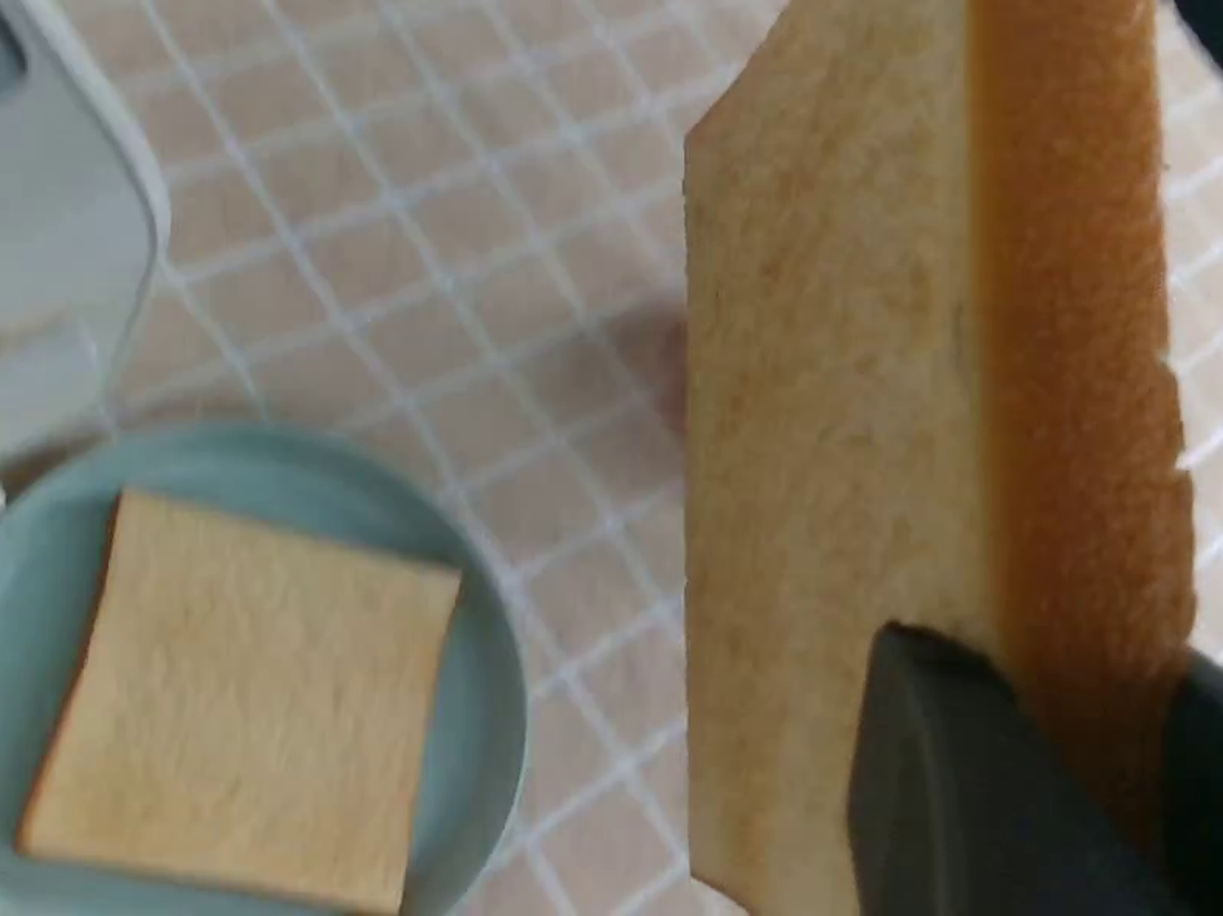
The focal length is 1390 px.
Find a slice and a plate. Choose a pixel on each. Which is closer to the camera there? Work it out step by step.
Slice: at (229, 771), depth ≈ 39.4 cm
Plate: at (285, 477), depth ≈ 45.9 cm
Depths: 39.4 < 45.9
Answer: slice
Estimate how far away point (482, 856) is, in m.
0.433
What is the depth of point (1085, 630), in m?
0.098
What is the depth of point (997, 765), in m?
0.094
